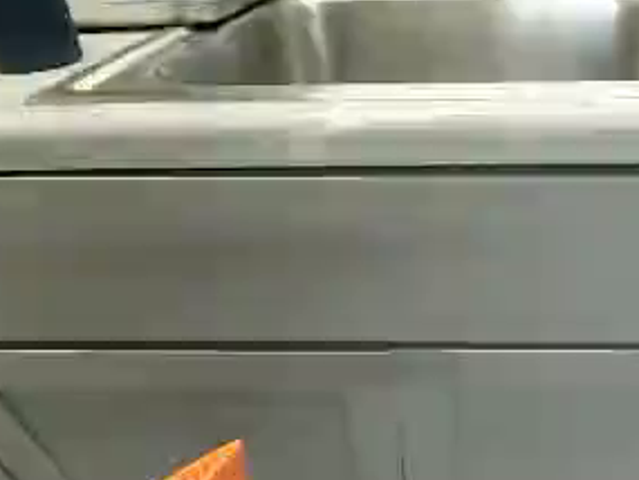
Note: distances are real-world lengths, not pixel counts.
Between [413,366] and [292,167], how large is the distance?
0.609 ft

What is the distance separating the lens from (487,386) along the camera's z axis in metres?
0.436

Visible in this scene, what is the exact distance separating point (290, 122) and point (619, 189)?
226 millimetres

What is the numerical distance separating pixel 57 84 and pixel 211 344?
231 mm

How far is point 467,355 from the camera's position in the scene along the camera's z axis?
16.72 inches

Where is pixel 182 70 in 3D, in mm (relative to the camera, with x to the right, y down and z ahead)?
(-117, -148, 569)

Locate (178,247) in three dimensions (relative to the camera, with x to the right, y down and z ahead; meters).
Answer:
(-0.103, 0.010, 0.451)

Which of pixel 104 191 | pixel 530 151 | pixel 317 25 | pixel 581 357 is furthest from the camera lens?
pixel 317 25

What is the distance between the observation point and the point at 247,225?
427mm

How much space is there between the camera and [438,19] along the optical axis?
765 millimetres

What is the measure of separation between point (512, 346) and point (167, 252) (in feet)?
0.919

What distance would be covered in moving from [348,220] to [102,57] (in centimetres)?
29.7

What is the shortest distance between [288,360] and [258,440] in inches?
4.47

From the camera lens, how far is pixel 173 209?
0.437m

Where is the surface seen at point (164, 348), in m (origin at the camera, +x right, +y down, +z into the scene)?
(-0.130, 0.097, 0.502)

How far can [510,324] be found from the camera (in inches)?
15.88

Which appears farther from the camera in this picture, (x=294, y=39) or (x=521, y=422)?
(x=294, y=39)

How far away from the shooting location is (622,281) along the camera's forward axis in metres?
0.364

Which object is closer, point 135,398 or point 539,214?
point 539,214

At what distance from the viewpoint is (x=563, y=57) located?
28.67 inches

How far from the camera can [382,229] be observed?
401mm

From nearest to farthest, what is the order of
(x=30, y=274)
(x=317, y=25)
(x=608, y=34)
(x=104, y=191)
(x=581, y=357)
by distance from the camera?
(x=581, y=357) → (x=104, y=191) → (x=30, y=274) → (x=608, y=34) → (x=317, y=25)

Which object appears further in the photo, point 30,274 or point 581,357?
point 30,274
